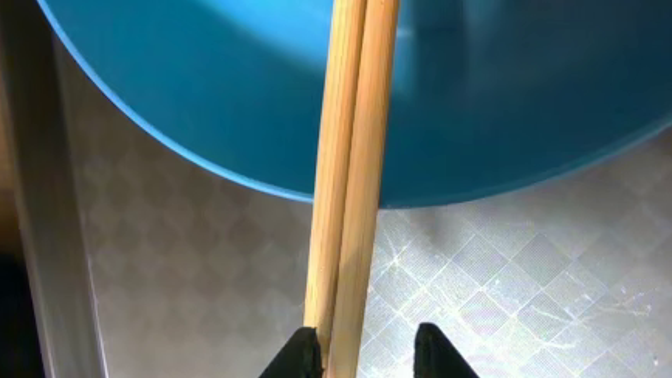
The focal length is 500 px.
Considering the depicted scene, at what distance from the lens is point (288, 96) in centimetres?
14.6

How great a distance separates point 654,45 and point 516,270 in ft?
0.239

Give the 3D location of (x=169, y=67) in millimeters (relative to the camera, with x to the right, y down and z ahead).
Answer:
(-45, -33, 138)

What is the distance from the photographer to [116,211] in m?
0.197

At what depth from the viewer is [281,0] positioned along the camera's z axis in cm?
15.6

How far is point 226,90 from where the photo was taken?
14.0cm

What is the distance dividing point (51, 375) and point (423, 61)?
186 mm

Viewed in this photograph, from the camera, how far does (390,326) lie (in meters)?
0.165

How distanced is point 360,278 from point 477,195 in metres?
0.028

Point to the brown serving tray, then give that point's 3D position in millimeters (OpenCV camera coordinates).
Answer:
(609,293), at (78, 30, 140)

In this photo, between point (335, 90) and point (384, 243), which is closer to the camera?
point (335, 90)

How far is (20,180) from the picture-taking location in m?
0.191

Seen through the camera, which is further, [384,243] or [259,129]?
[384,243]

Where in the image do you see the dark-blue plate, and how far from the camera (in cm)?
[564,78], 11.8 cm

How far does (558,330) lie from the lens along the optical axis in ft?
0.480

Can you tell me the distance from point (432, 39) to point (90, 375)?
0.624ft

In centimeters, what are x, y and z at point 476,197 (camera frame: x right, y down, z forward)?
(2.8, 0.2, 9.9)

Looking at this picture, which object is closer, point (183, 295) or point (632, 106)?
point (632, 106)

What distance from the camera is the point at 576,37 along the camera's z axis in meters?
0.122
